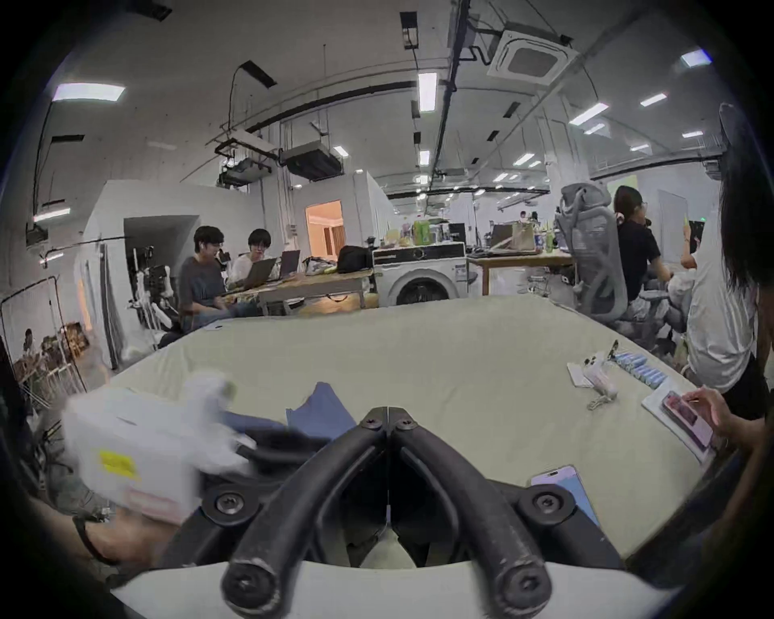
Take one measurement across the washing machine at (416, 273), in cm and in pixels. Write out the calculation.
Physical size ≈ 59.0 cm
Opposite edges: (375, 278), (467, 269)
Size in the image = sqrt((467 - 375)^2 + (278 - 269)^2) = 92 px
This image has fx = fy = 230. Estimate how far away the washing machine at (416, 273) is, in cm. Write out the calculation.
Distance from the camera = focal length * physical size / size in the image = 230 * 59.0 / 92 = 147.5 cm
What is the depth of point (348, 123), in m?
5.510
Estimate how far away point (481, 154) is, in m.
6.815
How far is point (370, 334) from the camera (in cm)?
81.0
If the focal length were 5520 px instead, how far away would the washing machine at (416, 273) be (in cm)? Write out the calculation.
Distance from the camera = focal length * physical size / size in the image = 5520 * 59.0 / 92 = 3540.0 cm
